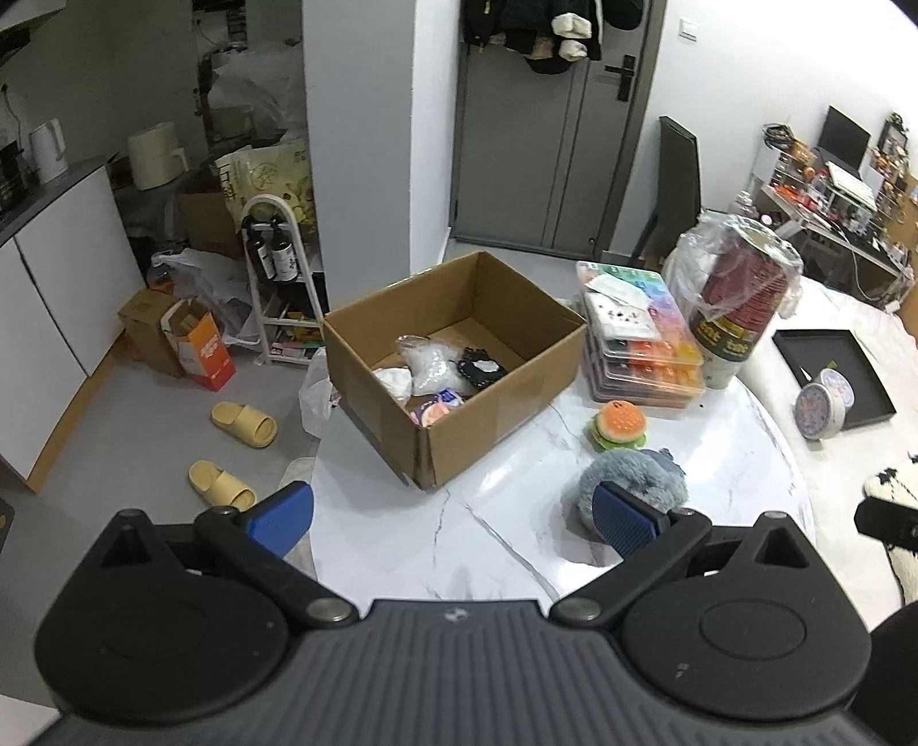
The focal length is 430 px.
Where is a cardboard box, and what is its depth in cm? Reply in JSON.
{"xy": [470, 301], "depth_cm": 50.0}
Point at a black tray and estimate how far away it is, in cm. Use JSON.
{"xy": [808, 350], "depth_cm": 92.7}
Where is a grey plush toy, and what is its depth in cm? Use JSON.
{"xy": [648, 475], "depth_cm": 31.8}
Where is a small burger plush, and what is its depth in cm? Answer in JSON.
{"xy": [619, 426], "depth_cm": 39.3}
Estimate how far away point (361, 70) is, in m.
0.699
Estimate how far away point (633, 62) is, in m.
1.229
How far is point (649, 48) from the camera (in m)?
1.159
